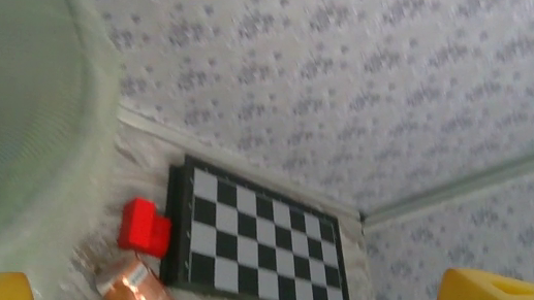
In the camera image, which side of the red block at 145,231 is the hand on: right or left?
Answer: right
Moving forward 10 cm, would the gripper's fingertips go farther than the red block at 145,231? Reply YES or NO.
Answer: NO
